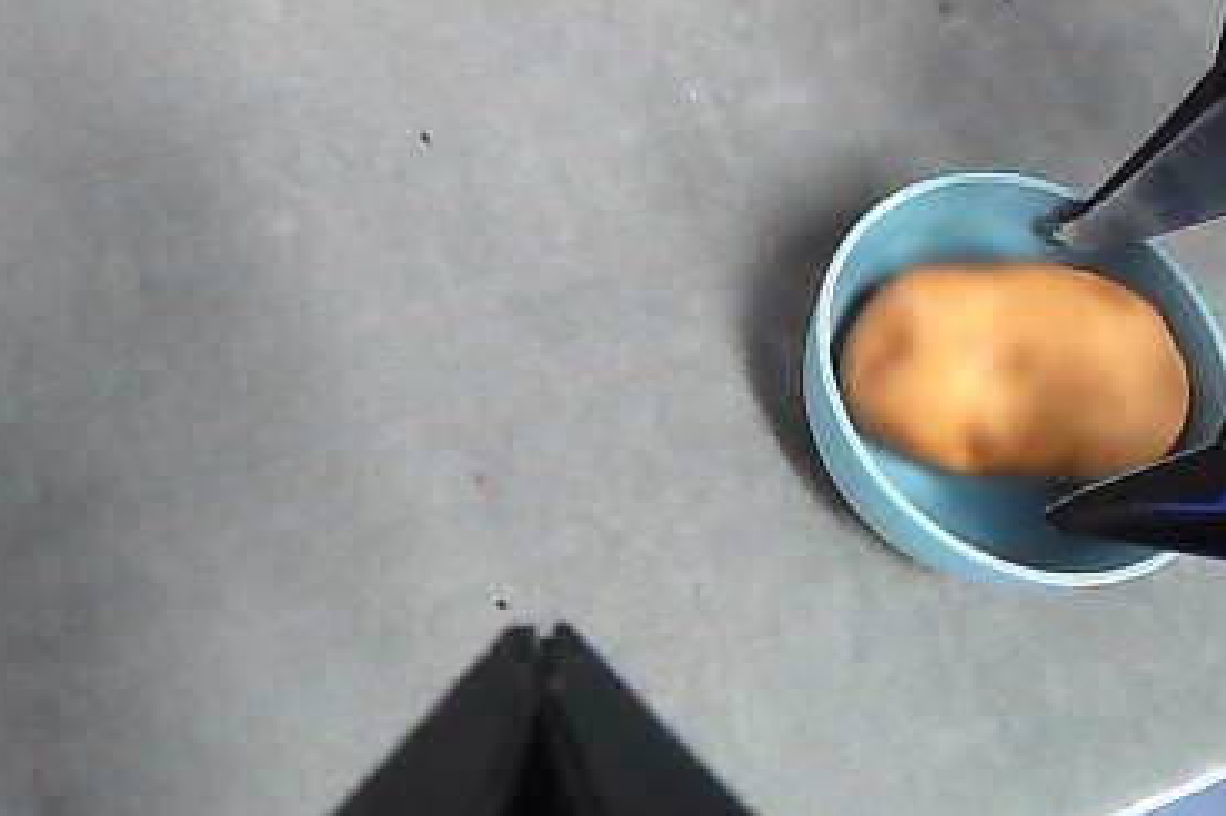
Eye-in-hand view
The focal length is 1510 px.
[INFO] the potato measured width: 2.3 inches.
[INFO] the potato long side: 3.6 inches.
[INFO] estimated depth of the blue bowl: 16.8 inches.
